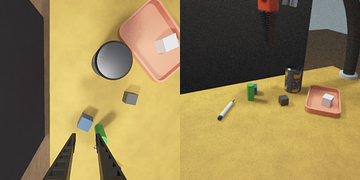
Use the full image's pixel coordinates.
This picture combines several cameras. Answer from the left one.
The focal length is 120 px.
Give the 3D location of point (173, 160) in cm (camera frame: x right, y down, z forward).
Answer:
(28.6, 24.1, 39.8)

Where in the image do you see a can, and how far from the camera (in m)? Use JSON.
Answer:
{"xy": [112, 60], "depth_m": 0.217}

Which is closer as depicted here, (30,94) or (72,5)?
(72,5)

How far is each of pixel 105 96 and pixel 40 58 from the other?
849mm

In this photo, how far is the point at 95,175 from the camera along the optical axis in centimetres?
39.4

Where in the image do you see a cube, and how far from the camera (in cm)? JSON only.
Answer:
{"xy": [129, 98], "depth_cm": 31.6}

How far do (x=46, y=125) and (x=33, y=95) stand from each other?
0.457 metres

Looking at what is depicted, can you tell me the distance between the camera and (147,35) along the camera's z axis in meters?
0.314

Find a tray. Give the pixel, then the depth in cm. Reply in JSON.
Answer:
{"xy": [150, 32], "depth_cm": 31.3}

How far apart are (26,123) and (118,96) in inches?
28.22

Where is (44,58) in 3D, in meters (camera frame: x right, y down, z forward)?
(-0.424, -0.295, 1.074)

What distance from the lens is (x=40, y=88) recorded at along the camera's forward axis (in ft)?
3.367

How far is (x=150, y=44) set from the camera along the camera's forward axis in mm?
319

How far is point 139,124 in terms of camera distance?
1.202 feet

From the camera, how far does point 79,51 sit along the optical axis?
316 millimetres

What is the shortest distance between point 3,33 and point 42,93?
629 mm

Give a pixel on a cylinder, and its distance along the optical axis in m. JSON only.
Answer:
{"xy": [100, 131], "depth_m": 0.318}

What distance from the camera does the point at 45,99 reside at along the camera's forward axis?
1.147 meters

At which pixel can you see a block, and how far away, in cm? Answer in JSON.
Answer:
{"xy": [85, 122], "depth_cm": 31.9}

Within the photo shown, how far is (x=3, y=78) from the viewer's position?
545mm
